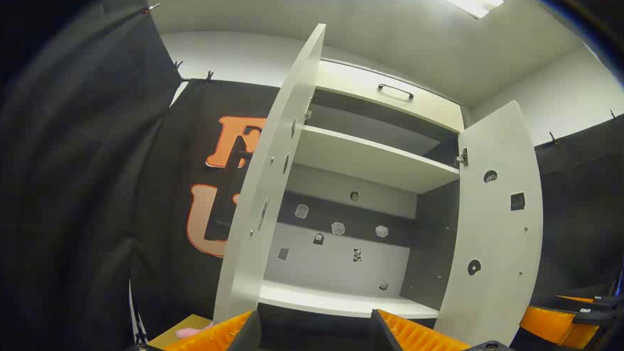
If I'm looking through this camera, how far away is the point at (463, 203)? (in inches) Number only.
19.8
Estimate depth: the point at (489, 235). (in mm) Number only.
375
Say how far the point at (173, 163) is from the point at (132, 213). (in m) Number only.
0.324
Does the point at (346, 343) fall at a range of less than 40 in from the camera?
Yes
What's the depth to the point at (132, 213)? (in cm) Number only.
72.8
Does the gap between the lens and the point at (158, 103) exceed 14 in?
Yes
